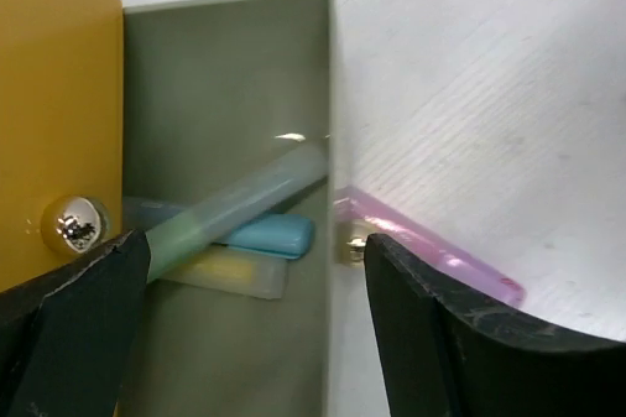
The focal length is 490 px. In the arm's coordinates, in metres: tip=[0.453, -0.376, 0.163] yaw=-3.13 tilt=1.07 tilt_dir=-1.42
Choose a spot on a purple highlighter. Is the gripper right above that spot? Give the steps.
Purple highlighter: pixel (452, 261)
Spot straight below the gripper: (315, 255)
Gap right in the picture ≈ 0.070 m
Gap up in the picture ≈ -0.004 m
Picture right, in the arm's axes = (cos(yaw), sin(yaw)) = (cos(-3.13), sin(-3.13)) = (-1.000, -0.012)
Picture up, in the arm's axes = (-sin(yaw), cos(yaw)) = (0.012, -1.000)
Move = gap right × picture right + gap up × picture up = 0.070 × (-1.000, -0.012) + (-0.004) × (0.012, -1.000) = (-0.070, 0.003) m
New position = tip + move = (0.453, -0.376) + (-0.070, 0.003) = (0.383, -0.373) m
Length of the move = √((-0.070)² + 0.003²) = 0.070 m
Lined up (within 0.02 m)? 0.070 ≥ 0.02, so no
